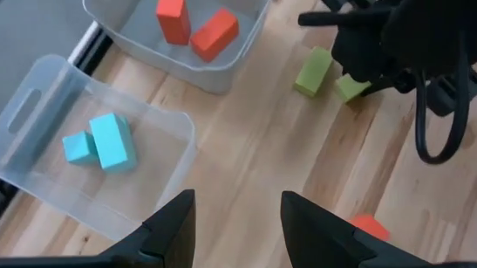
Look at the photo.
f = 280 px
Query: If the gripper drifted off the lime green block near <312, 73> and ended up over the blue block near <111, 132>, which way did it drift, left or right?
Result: Left
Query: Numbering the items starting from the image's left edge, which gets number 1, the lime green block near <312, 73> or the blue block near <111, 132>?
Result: The blue block
